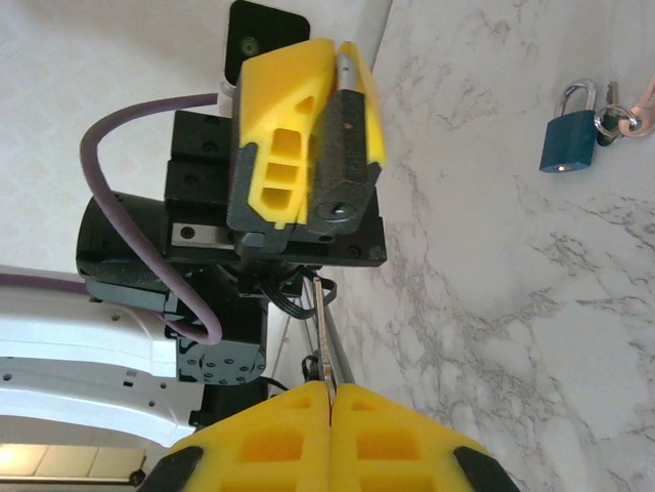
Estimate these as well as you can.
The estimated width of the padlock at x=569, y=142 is 2.2 centimetres.
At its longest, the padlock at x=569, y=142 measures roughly 4.5 centimetres.
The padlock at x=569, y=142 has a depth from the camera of 18.2 centimetres.
